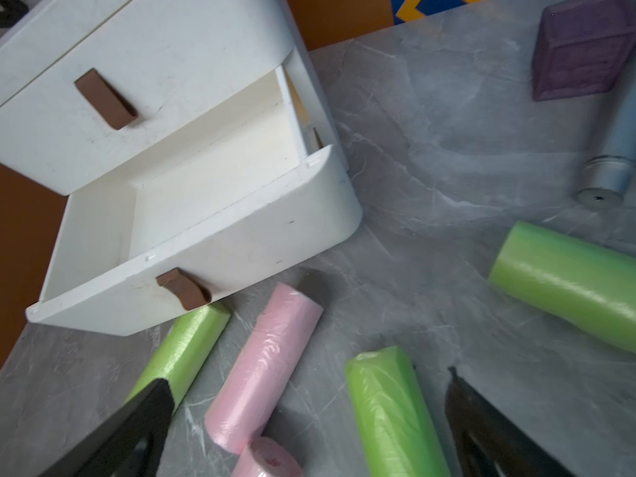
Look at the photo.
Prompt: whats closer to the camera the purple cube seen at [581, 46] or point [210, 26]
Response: point [210, 26]

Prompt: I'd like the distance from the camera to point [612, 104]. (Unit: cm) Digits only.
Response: 23

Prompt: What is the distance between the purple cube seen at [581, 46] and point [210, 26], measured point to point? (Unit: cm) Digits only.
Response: 30

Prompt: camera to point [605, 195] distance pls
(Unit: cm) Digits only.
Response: 22

